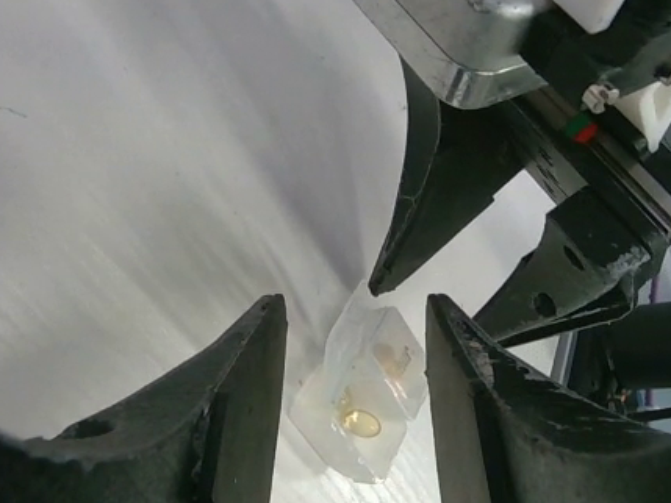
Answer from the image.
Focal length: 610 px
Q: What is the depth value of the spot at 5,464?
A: 38 mm.
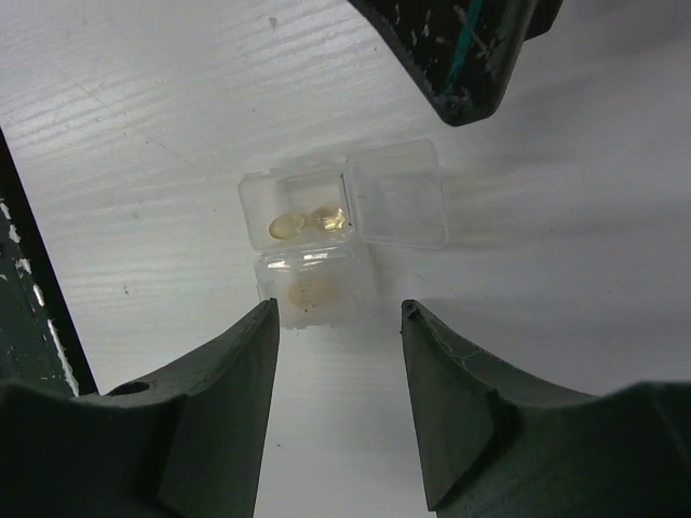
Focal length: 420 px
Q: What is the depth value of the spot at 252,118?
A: 161 mm.
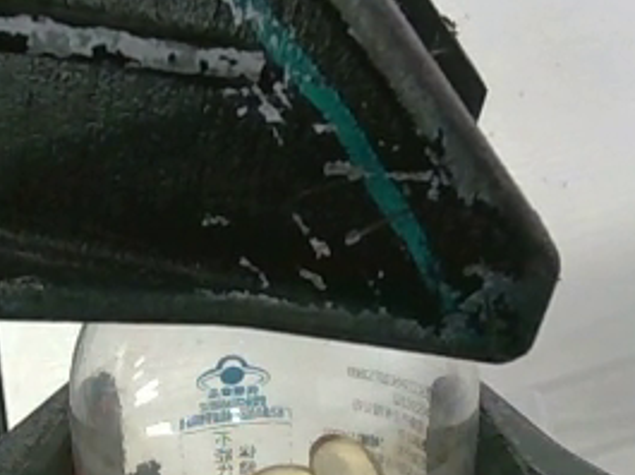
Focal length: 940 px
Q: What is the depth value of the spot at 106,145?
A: 75 mm.
